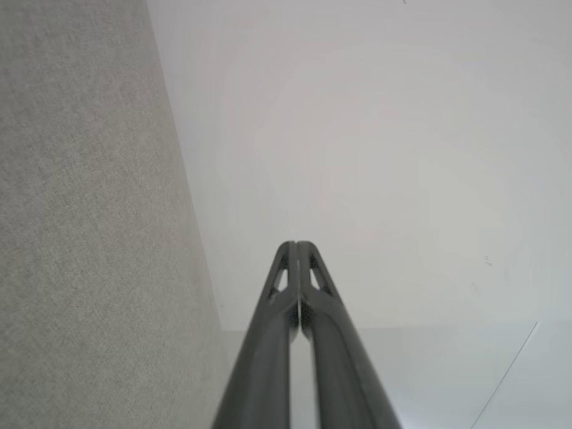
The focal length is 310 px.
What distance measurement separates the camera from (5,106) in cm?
15.5

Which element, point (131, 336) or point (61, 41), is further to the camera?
point (131, 336)

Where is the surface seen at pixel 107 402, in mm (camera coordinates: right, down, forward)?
(-133, 140, 234)

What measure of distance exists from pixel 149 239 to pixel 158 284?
49 mm

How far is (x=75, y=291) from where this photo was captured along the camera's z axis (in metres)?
0.20

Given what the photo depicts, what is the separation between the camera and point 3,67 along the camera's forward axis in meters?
0.15

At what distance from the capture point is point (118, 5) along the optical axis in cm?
25.4

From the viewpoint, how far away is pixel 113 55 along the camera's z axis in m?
0.24

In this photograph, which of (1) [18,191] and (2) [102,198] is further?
(2) [102,198]

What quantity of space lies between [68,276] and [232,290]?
2.058 ft

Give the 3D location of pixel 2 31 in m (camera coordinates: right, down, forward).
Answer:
(-0.145, -0.093, 0.151)

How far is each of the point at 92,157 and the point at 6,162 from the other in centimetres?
6.5

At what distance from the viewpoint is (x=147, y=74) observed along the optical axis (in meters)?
0.30

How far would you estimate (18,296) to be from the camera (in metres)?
0.16

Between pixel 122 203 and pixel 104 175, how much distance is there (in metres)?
0.03

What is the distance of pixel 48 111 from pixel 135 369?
21.4cm

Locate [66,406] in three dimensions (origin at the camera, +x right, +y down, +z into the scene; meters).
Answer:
(-0.138, 0.121, 0.196)

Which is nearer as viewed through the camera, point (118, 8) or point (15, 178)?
point (15, 178)

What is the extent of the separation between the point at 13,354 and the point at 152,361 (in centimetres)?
15.5

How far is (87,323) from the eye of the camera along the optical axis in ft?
0.70

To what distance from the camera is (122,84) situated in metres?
0.26
